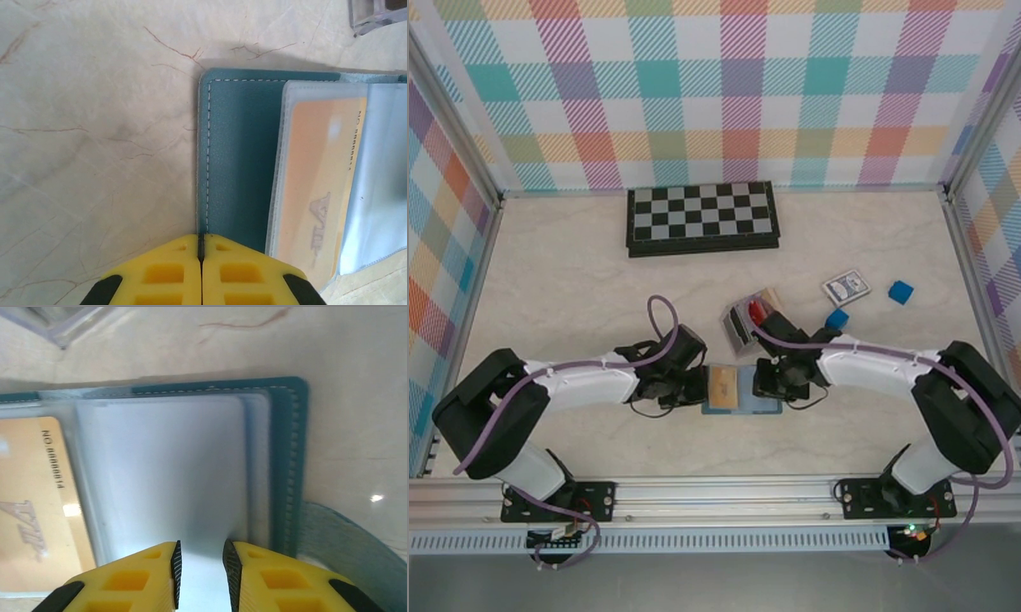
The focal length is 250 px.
In the depth comparison of pixel (73, 571) and pixel (275, 382), the closer one is pixel (275, 382).
The empty pocket at (165, 478) lies at roughly 9.5 centimeters from the camera.
Seen from the camera, pixel (307, 570) lies at a depth of 6.8 centimeters.
